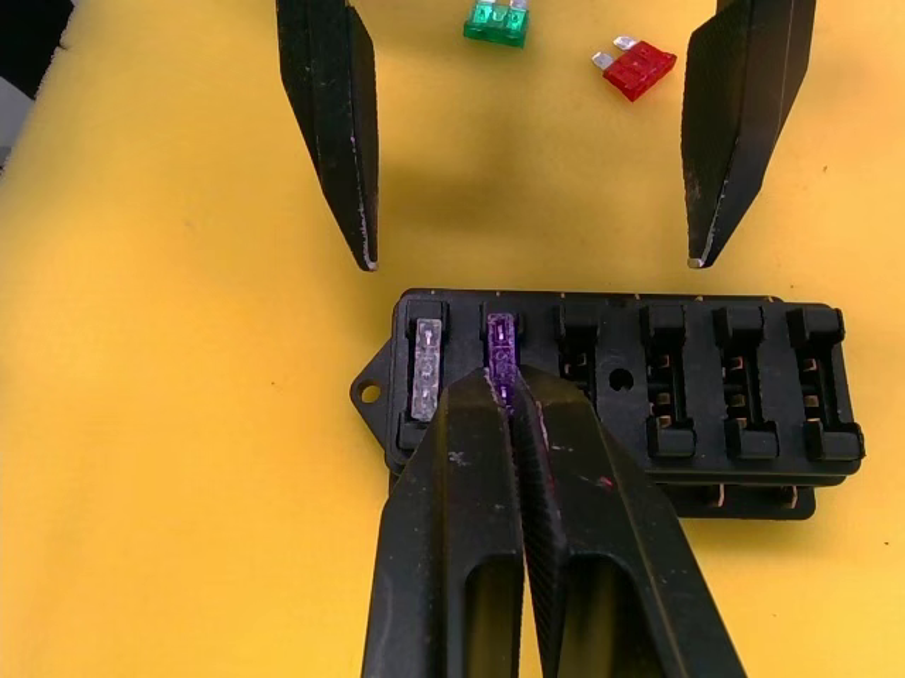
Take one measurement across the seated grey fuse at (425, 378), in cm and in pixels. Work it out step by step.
Physical span ~ 2.0 cm
Edge pixels: (422, 421), (430, 318)
Span in pixels = sqrt((430 - 422)**2 + (421 - 318)**2) = 103 px
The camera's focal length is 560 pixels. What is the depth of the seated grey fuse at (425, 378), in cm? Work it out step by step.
Distance = focal length * physical span / span in pixels = 560 * 2.0 / 103 = 10.9 cm
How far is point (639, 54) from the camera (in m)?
0.160
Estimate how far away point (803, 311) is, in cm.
10.6
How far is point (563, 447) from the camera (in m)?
0.070
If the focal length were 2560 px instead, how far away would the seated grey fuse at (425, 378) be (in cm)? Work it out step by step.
Distance = focal length * physical span / span in pixels = 2560 * 2.0 / 103 = 49.7 cm
